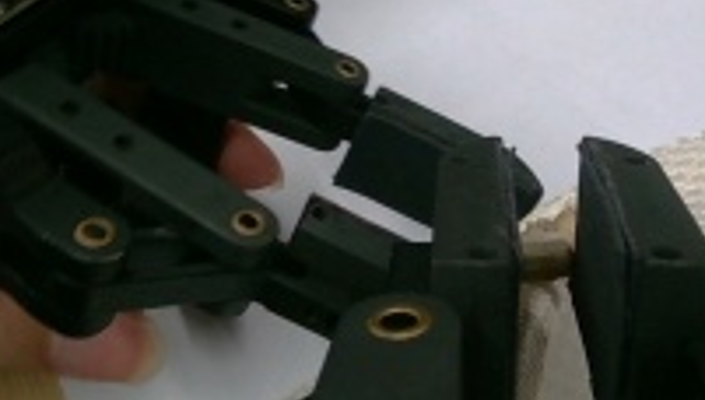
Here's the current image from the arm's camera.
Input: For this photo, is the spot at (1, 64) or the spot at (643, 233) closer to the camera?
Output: the spot at (643, 233)
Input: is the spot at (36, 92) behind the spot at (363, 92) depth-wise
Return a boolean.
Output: false
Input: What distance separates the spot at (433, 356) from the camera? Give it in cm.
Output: 7 centimetres
